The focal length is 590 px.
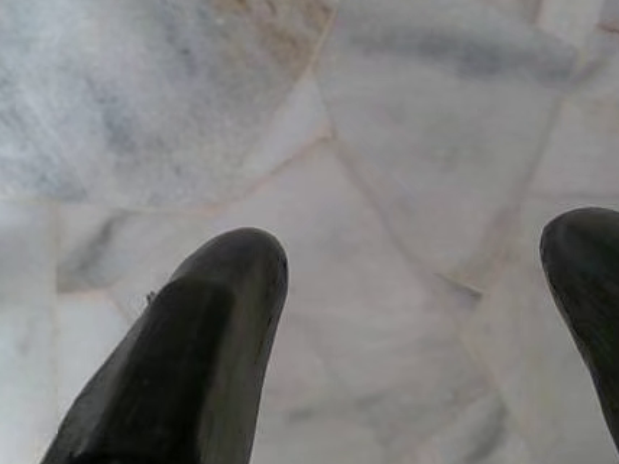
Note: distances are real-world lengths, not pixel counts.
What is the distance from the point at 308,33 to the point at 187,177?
0.223 m

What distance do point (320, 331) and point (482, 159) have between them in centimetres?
30.1

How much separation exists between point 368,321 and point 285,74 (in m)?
0.315

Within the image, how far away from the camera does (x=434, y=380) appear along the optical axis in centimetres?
73.9

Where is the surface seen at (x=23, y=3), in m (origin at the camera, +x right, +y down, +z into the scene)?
(-0.310, -0.248, 0.667)

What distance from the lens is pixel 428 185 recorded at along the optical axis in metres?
0.739

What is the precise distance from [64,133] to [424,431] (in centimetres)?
56.0

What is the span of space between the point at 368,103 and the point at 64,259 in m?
0.400

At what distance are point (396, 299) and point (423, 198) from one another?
0.131m

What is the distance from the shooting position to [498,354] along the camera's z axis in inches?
29.58

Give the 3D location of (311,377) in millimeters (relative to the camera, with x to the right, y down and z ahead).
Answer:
(3, 181, 717)

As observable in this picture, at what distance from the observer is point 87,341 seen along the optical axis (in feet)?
2.246

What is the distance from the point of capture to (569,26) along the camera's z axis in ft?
2.561

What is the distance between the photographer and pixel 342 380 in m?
0.722

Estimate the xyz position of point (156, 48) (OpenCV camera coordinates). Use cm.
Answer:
(-17.3, -20.8, 68.9)

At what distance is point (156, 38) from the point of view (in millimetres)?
689

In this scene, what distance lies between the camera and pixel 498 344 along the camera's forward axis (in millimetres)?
751

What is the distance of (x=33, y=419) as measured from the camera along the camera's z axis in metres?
0.669
